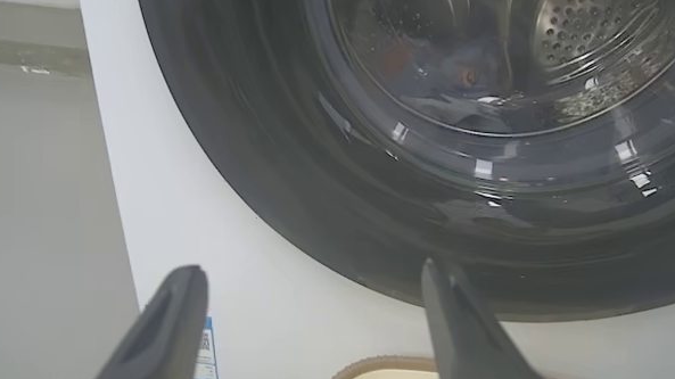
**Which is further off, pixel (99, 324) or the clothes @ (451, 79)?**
Pixel (99, 324) is further away.

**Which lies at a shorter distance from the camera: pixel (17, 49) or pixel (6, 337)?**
Pixel (6, 337), I think.

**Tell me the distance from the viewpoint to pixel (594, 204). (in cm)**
Its depth is about 39.8 centimeters.

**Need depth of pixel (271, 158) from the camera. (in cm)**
Around 39.8 centimeters.

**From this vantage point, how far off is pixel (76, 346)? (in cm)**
Close to 66.7 centimeters.

